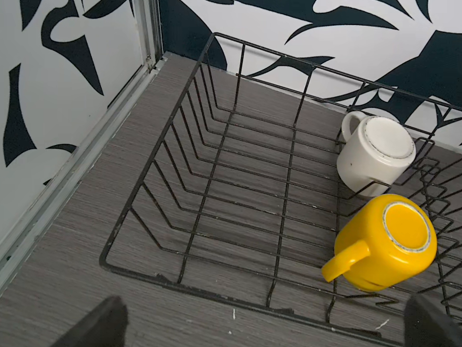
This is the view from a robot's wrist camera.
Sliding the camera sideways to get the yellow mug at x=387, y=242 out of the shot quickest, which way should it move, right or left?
Left.
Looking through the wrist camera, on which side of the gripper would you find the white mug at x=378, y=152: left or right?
Right.
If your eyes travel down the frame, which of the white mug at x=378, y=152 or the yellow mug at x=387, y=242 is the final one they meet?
The yellow mug.
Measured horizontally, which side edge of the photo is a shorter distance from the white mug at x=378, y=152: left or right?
Right.
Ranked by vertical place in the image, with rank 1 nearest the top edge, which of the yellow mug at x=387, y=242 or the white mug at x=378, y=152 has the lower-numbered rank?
The white mug.
